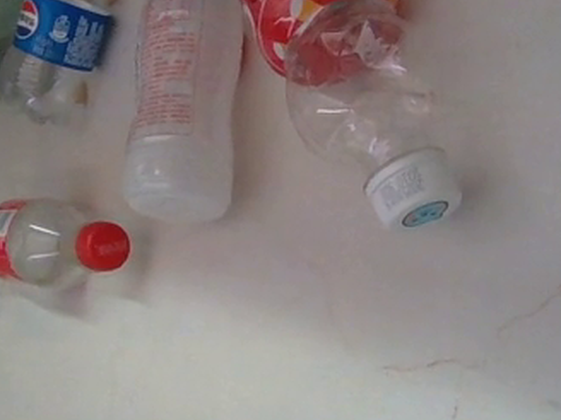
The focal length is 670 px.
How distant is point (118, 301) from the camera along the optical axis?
17.30 inches

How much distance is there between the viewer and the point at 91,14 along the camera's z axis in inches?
18.09

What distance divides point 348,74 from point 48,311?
1.186 ft

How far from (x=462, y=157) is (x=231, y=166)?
0.12 meters

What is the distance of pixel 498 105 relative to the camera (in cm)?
25.8

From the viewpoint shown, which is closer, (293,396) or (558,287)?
(558,287)

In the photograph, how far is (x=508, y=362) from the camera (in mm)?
241

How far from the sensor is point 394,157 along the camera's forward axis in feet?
0.78

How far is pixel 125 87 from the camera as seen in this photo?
0.46 metres

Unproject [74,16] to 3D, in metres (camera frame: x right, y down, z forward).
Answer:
(-0.137, -0.129, 0.451)

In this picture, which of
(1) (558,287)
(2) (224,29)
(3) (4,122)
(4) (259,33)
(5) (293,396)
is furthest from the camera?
(3) (4,122)

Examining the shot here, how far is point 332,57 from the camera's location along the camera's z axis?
250mm

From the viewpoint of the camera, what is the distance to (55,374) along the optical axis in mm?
495

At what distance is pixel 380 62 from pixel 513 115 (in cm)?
5.4

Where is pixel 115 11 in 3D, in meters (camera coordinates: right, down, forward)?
(-0.118, -0.142, 0.486)

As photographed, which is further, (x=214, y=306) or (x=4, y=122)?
(x=4, y=122)

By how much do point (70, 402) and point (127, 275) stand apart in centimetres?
11.5

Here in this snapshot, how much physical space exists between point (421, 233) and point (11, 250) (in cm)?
28.0

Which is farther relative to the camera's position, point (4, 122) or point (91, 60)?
point (4, 122)

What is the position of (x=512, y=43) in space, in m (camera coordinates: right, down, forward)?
(0.086, -0.062, 0.257)

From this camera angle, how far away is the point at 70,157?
0.51 meters

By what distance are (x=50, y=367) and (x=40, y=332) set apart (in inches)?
1.34

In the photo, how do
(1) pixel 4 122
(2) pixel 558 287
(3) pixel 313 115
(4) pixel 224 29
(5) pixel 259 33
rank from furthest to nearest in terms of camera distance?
(1) pixel 4 122, (4) pixel 224 29, (5) pixel 259 33, (3) pixel 313 115, (2) pixel 558 287
